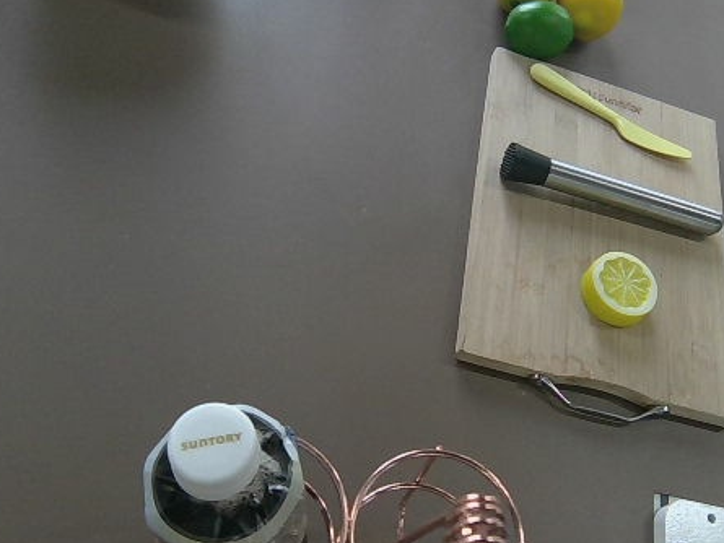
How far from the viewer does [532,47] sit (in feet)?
2.410

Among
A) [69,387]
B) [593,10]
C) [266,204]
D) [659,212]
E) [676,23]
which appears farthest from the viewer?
[676,23]

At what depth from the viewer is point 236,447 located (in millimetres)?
298

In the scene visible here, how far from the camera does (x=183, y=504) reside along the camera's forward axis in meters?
0.304

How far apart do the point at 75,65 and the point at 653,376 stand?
1.688 ft

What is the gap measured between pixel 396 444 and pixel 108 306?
21.8cm

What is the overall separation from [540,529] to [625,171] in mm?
347

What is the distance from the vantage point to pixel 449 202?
638 mm

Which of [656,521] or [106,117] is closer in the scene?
[656,521]

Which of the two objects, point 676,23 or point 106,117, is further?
point 676,23

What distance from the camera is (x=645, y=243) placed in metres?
0.652

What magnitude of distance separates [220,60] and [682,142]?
1.441ft

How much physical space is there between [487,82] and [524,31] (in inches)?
2.47

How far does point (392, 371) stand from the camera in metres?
0.549

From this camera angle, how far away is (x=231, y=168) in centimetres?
60.5

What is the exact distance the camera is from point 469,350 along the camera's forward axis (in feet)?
1.822

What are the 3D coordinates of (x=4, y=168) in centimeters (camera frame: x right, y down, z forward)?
(-25.2, -7.2, 56.1)

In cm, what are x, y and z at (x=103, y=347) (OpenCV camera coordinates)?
(-17.0, 5.0, 51.2)

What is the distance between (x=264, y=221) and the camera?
0.588 meters

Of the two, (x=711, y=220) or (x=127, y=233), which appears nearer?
(x=127, y=233)

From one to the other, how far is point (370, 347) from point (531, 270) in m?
0.152

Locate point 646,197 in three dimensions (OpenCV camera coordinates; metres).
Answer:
(0.247, -0.065, 0.646)

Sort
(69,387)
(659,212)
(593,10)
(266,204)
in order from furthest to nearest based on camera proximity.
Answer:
(593,10) > (659,212) > (266,204) > (69,387)
